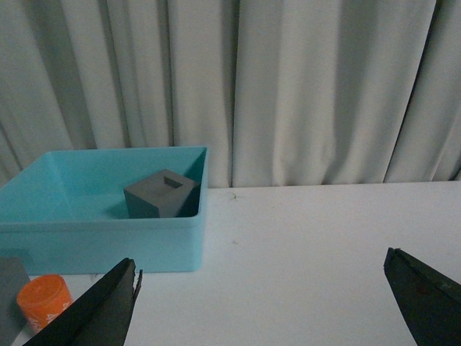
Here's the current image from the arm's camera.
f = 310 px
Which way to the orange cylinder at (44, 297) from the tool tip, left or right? left
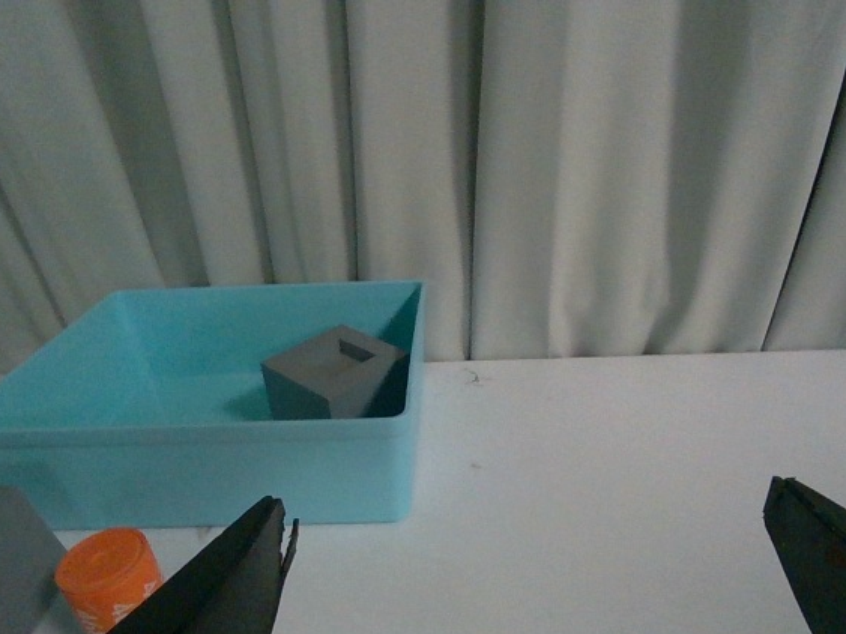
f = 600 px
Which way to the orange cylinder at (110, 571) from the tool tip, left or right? left
